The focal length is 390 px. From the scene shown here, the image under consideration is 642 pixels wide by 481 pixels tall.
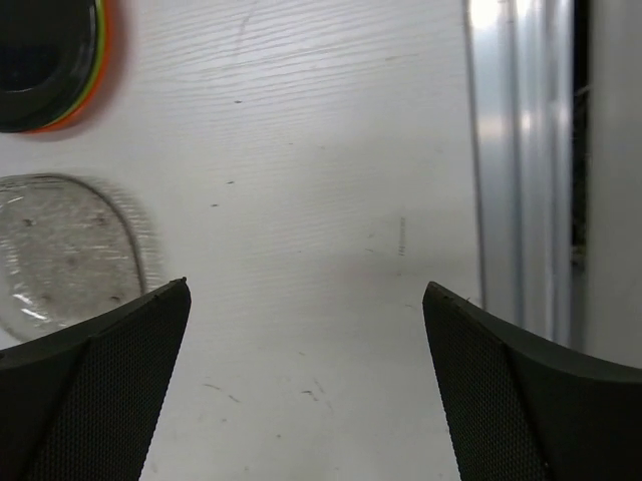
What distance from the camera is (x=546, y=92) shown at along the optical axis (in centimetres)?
26.5

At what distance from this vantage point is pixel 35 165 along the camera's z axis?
30.1 centimetres

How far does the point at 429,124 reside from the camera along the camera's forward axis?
26.7 centimetres

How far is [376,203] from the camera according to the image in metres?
0.285

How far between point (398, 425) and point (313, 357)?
9.7 cm

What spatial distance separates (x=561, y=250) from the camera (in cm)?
28.8

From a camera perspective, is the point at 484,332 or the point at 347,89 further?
the point at 347,89

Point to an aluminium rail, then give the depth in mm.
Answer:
(517, 150), 273 mm

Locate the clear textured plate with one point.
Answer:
(60, 252)

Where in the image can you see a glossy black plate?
(40,51)

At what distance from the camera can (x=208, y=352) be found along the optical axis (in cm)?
33.3

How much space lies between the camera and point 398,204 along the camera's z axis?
0.284 meters

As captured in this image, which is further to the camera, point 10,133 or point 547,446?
point 10,133

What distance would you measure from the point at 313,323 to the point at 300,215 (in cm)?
8.8

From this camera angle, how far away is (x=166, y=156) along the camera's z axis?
290 mm

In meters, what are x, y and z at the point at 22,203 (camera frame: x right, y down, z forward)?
(-0.239, -0.034, 0.310)

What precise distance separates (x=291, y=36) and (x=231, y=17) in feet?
0.139

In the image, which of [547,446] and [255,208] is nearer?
[547,446]

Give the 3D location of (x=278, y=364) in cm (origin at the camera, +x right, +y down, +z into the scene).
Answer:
(-3.6, 9.9, 33.0)

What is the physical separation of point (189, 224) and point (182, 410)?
0.570 ft
